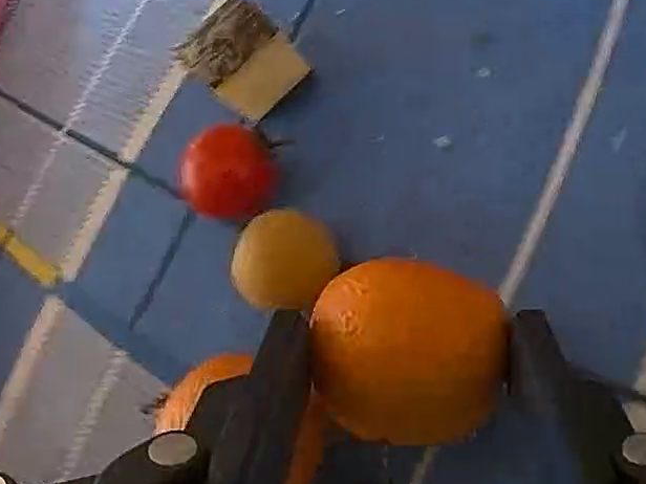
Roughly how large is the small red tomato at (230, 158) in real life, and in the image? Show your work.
Physical size ≈ 2.5 cm
Endpoints: (218, 218), (237, 125)
Size in the image = √((237 − 218)² + (218 − 125)²) = 95 px
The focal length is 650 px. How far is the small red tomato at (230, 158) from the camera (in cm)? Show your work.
Distance = focal length × physical size / size in the image = 650 × 2.5 / 95 = 17.1 cm
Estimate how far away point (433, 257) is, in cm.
15.4
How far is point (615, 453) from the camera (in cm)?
7.7
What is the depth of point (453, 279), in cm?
11.7
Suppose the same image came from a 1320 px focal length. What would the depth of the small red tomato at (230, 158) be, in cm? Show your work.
Distance = focal length × physical size / size in the image = 1320 × 2.5 / 95 = 34.7 cm
